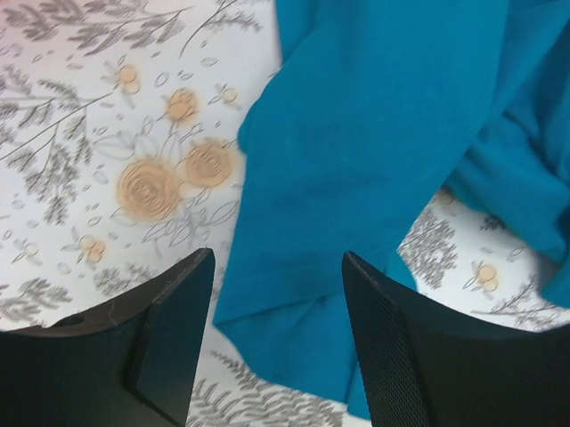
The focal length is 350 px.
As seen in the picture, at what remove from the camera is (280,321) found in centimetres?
20.3

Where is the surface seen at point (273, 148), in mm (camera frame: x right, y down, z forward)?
(-2, -36, 185)

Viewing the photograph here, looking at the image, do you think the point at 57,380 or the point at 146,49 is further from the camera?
the point at 146,49

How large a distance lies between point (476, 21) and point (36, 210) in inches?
10.16

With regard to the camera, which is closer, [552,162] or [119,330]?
[119,330]

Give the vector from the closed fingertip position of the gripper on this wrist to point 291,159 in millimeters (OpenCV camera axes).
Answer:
(8, -48, 32)

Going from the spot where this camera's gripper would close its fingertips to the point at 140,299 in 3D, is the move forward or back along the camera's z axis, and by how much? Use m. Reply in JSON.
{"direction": "back", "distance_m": 0.059}

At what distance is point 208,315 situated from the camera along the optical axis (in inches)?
8.54

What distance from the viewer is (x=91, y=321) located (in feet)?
0.239

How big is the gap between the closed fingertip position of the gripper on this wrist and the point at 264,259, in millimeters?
50

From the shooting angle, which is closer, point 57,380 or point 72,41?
point 57,380

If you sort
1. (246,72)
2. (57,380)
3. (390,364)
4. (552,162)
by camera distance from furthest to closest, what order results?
(246,72) → (552,162) → (390,364) → (57,380)

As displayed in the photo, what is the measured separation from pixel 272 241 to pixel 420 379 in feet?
0.444

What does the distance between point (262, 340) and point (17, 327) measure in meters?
0.163

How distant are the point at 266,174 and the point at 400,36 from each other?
90mm

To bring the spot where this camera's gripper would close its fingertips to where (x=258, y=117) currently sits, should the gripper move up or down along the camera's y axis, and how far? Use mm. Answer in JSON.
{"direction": "up", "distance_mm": 71}

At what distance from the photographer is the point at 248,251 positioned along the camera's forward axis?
7.92 inches

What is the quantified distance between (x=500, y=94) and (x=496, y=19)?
35 millimetres

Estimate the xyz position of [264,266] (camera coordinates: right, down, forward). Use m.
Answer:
(-0.008, 0.028, 0.199)

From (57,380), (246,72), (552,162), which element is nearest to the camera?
(57,380)

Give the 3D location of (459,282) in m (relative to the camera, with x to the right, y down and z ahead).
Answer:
(0.110, 0.040, 0.211)

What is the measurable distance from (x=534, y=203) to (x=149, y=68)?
0.228m

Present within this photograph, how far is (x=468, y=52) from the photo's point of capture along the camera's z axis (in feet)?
0.485

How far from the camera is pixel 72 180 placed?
215 mm

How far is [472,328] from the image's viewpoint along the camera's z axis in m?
0.068

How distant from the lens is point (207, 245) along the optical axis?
0.704 ft

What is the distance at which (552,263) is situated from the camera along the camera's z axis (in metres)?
0.208
